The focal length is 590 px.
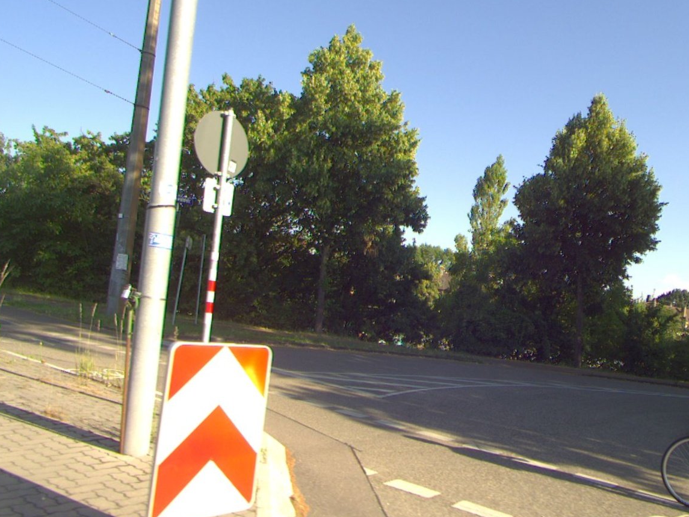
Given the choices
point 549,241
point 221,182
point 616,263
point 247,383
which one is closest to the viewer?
point 221,182

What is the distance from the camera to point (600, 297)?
2749cm

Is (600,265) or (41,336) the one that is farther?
(600,265)

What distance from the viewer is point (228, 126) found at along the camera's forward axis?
19.5 feet

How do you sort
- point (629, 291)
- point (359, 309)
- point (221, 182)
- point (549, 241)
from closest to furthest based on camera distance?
point (221, 182) → point (549, 241) → point (629, 291) → point (359, 309)

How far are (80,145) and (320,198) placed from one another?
15193 millimetres

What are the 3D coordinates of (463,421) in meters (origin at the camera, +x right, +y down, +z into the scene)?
(1.85, 2.46, 9.00)

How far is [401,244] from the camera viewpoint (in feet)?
99.2

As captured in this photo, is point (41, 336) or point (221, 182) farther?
point (41, 336)

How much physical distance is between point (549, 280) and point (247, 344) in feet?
50.3

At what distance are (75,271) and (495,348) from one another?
57.1 ft

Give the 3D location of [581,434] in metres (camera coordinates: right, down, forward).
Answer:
(3.92, 2.79, 9.21)

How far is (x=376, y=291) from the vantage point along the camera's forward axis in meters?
31.1

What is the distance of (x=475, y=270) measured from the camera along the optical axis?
34.8 metres

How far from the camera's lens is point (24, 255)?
26176mm

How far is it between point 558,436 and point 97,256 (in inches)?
810

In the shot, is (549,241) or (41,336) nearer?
(41,336)

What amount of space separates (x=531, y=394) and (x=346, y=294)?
18113 millimetres

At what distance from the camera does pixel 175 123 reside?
474cm

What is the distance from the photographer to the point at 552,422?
10.2 metres

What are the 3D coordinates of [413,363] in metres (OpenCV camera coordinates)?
(2.15, 3.17, 18.32)

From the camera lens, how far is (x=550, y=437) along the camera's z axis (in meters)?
8.61

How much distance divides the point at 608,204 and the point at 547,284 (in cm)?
462
